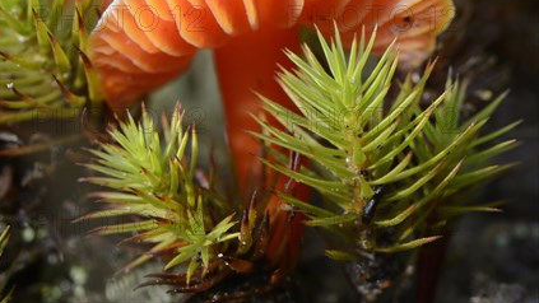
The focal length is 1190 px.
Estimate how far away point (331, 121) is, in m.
0.08
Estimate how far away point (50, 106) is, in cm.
8.9
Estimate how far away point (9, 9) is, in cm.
9.0
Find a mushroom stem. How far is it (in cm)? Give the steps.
Location: (241, 106)
Endpoints: (246, 35), (277, 261)
Size in the image = sqrt((277 - 246)^2 + (261 - 35)^2) = 228 px
Actual size: about 1.8 cm
Depth = focal length * actual size / size in the image = 1190 * 1.8 / 228 = 9.4 cm
